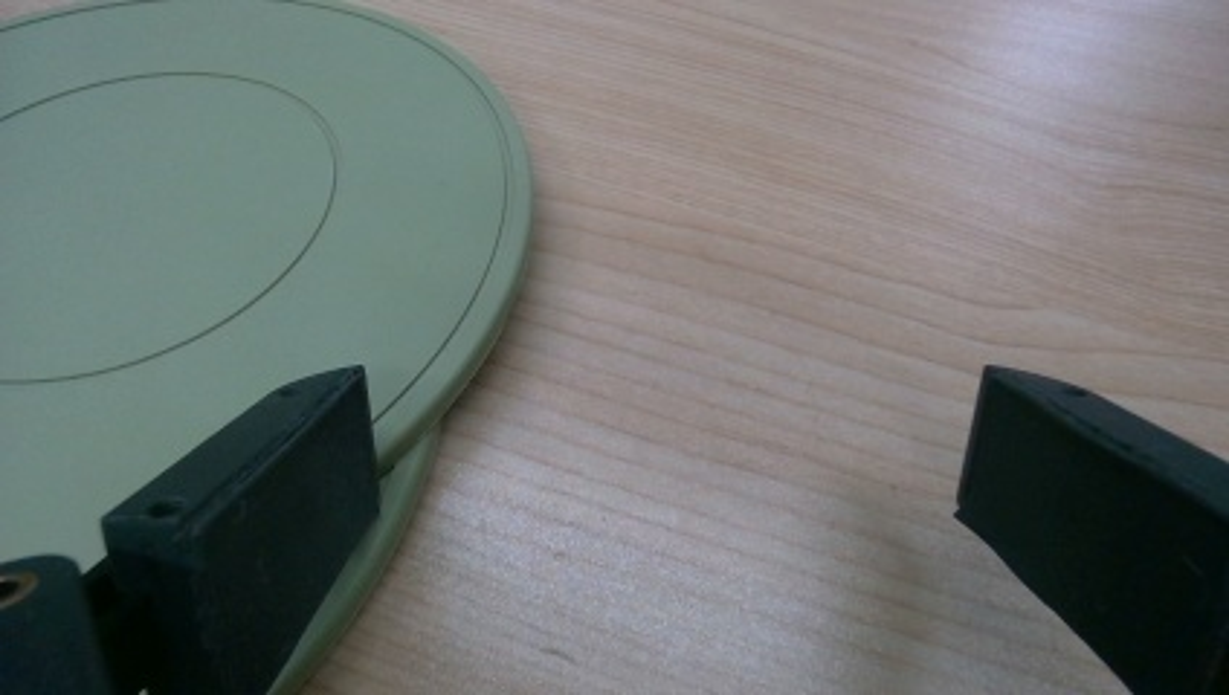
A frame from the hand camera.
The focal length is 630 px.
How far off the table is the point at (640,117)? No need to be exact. about 0 inches
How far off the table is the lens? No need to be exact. about 4 inches
